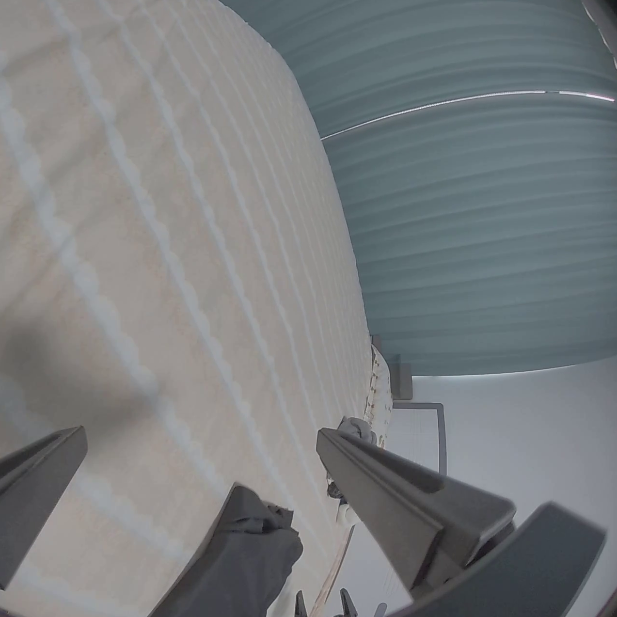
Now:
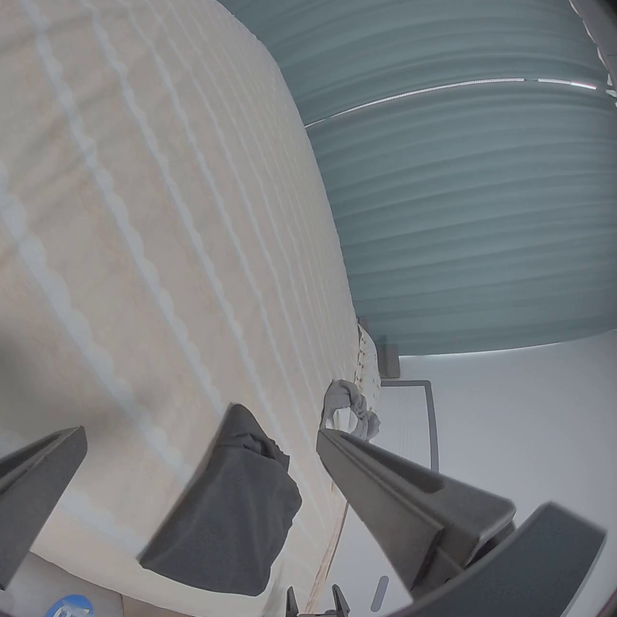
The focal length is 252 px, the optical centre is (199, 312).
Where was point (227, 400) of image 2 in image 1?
[229, 481]
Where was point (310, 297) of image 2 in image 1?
[323, 339]
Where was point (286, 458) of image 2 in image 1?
[290, 515]
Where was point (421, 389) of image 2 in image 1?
[434, 413]
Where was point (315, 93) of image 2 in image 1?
[327, 107]
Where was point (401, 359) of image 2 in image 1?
[414, 379]
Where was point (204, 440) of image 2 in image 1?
[205, 524]
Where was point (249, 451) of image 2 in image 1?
[250, 535]
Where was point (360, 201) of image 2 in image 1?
[374, 219]
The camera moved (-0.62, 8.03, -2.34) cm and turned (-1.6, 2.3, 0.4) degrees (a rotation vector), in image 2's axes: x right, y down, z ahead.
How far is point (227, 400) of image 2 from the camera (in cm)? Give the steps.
Match in image 1: (229, 481)
Lens distortion: too large to triangulate
Depth ≈ 27.3 cm
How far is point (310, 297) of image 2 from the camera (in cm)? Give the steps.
Match in image 1: (323, 339)
Lens distortion: too large to triangulate
Depth ≈ 57.3 cm
